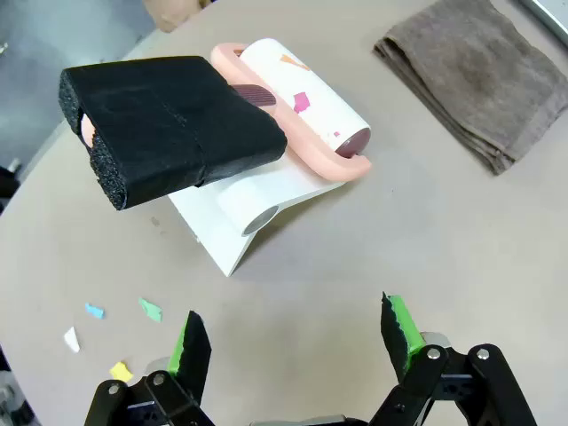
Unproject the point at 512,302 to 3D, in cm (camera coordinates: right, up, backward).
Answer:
(18.3, -6.0, -21.6)

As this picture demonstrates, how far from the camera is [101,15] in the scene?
2.104 feet

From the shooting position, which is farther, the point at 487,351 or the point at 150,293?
the point at 150,293

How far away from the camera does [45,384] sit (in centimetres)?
25.7

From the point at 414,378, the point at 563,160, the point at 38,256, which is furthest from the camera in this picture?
the point at 38,256

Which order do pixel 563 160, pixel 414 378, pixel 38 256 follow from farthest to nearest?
1. pixel 38 256
2. pixel 563 160
3. pixel 414 378

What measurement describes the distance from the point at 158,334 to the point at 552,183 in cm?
37.5

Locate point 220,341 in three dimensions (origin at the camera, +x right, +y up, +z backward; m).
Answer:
(-0.055, -0.089, -0.240)

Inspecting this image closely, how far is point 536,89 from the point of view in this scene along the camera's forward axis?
22.6 cm

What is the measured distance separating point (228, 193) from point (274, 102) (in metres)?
0.063

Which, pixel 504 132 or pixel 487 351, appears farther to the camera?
pixel 504 132

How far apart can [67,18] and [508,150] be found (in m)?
0.984

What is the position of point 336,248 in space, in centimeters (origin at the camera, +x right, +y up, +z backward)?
(3.5, -1.4, -23.8)

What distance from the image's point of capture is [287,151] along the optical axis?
0.177 meters

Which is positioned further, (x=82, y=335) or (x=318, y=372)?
(x=82, y=335)

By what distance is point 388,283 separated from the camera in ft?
0.757

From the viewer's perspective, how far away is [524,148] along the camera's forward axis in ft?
0.714

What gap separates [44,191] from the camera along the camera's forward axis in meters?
0.278

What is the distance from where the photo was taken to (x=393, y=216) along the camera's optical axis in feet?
0.773

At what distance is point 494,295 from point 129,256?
1.018ft

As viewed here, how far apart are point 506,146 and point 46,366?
50.4 centimetres

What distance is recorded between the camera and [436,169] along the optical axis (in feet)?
0.772

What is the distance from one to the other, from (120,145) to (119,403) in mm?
85
